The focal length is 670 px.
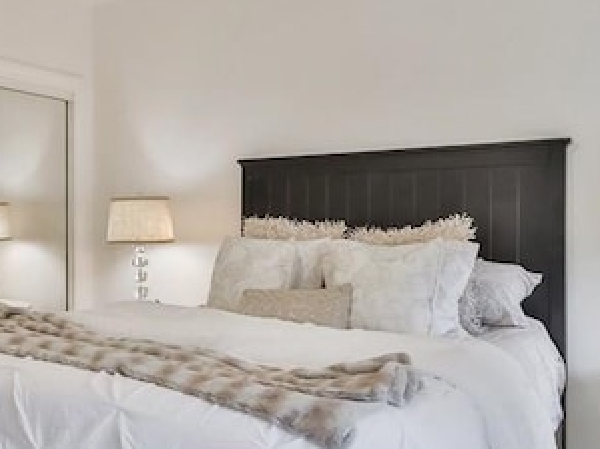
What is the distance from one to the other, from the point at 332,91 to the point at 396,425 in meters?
2.44

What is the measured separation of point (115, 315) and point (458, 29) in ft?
6.72

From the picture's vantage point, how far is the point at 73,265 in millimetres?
4195

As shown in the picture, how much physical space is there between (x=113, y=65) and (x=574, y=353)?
3076mm

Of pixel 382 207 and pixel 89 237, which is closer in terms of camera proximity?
pixel 382 207

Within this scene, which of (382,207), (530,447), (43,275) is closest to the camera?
(530,447)

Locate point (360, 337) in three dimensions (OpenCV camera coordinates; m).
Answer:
(0.18, 0.36, 2.18)

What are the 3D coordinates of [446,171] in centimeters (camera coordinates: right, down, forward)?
(64, -24, 326)

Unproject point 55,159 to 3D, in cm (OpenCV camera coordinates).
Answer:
(-155, -42, 410)

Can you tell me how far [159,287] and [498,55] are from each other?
2.23 metres

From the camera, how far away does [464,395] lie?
175cm

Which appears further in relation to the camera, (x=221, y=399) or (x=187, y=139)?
(x=187, y=139)

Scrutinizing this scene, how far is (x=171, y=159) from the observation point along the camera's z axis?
4.08 metres

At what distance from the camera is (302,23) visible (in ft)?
12.1

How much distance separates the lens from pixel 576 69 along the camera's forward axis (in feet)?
10.1

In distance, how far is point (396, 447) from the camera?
138cm

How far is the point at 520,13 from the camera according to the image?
3189 mm

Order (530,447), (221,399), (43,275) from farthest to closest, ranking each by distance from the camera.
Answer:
(43,275) → (530,447) → (221,399)

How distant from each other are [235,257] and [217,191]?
916 mm

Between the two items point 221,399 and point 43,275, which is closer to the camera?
point 221,399

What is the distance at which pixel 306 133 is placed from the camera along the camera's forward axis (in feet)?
12.0

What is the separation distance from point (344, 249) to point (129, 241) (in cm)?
144

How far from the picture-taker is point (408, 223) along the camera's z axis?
3.30 m
